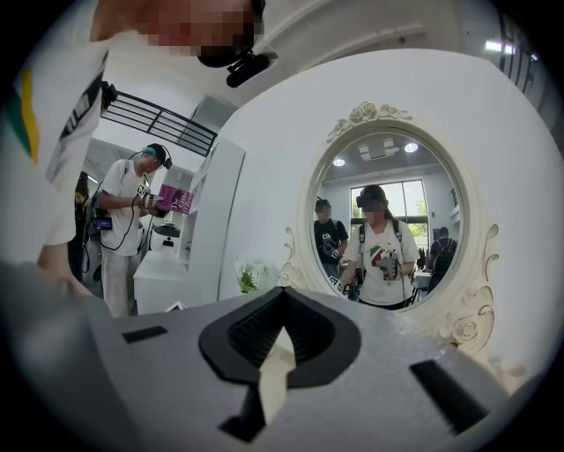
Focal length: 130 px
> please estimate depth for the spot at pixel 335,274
37.3 cm
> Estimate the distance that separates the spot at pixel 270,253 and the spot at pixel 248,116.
184.3 cm
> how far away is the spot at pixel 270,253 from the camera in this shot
57.6 cm
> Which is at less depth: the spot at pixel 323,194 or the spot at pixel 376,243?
the spot at pixel 376,243
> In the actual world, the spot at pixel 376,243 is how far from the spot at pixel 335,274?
15.2 cm
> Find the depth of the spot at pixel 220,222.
95.6 cm
